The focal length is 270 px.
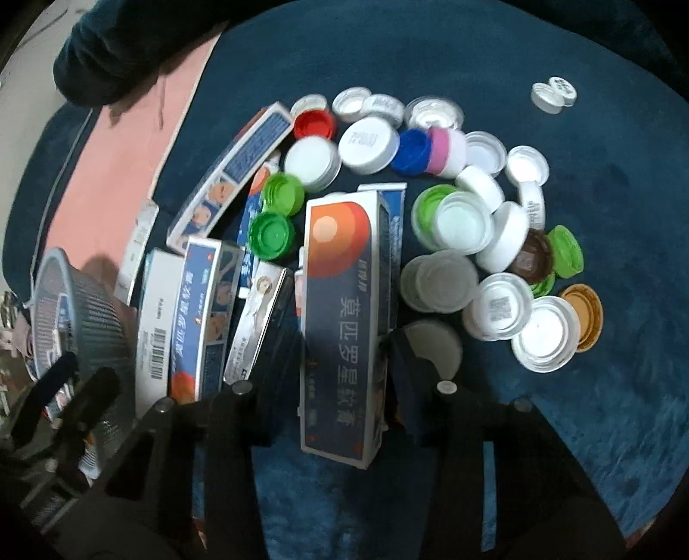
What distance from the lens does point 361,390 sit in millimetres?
107

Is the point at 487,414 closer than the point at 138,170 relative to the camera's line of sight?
Yes

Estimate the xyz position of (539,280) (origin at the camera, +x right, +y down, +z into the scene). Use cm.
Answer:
(10.5, 0.2, 11.3)

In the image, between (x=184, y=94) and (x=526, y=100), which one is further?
(x=184, y=94)

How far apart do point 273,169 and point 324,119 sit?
52 mm

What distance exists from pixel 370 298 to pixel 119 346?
0.24 metres

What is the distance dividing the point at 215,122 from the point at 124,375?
0.877 feet

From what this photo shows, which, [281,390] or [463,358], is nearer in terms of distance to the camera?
[281,390]

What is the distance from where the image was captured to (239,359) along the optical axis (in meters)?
0.15

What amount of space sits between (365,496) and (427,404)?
4.78 inches

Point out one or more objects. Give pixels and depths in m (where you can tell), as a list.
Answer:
- blue-and-orange ointment box [339,302]: 0.118 m
- basket [77,310]

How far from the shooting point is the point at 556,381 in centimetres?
11.1

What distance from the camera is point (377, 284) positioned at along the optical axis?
114 millimetres

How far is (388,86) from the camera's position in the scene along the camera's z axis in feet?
0.58

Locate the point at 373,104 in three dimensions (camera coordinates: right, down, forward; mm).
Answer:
(21, -113, 147)

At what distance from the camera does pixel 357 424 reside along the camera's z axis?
0.346ft

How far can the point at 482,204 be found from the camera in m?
0.12

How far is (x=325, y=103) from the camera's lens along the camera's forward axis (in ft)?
0.58
